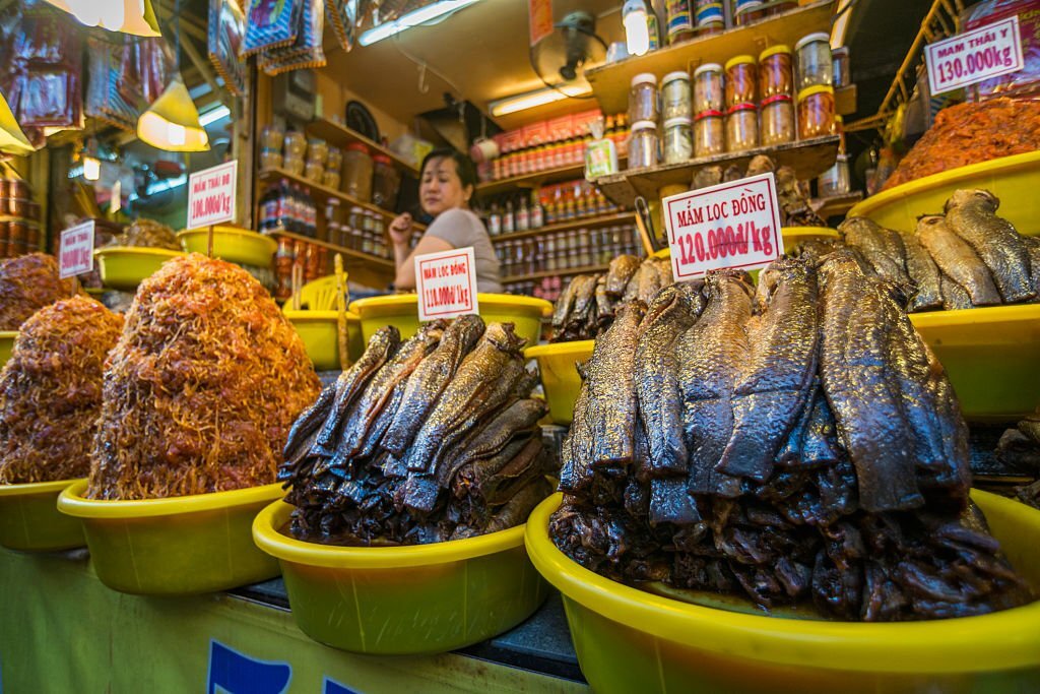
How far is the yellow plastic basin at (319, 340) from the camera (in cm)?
209.8
